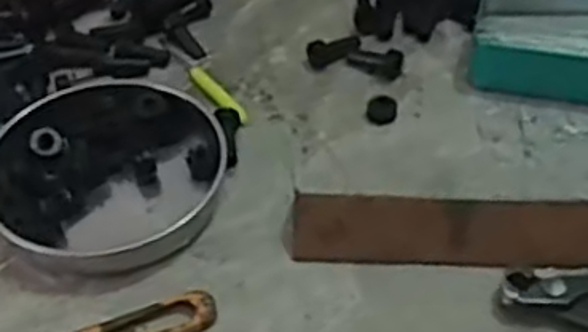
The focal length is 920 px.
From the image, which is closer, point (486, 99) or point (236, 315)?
point (236, 315)

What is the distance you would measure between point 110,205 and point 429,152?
201 mm

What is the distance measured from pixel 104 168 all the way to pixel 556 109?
0.290m

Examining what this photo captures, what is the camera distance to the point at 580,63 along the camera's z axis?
1.969ft

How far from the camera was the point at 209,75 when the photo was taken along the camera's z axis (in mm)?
631

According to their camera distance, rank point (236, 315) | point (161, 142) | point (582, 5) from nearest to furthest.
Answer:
point (236, 315), point (161, 142), point (582, 5)

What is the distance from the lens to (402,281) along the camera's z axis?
1.629ft

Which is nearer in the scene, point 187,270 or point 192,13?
point 187,270

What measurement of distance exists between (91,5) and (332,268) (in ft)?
1.019

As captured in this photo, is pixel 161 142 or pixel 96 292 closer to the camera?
pixel 96 292

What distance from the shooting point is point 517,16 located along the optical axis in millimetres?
638

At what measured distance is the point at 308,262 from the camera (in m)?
0.510

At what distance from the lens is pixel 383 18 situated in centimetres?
66.6

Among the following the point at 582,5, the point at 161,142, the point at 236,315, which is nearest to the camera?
the point at 236,315

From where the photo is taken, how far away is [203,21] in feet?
2.226

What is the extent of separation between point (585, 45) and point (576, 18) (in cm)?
2.4

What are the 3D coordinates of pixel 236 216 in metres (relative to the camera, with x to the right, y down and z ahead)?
(-0.033, 0.029, 0.533)

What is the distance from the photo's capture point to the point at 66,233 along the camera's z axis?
54.1 centimetres

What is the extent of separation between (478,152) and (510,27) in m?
0.113

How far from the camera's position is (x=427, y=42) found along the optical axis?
25.89 inches

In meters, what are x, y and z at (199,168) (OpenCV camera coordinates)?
(-0.057, 0.001, 0.555)

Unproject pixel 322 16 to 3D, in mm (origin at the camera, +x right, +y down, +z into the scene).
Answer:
(21, -109, 679)

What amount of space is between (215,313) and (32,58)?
10.17 inches
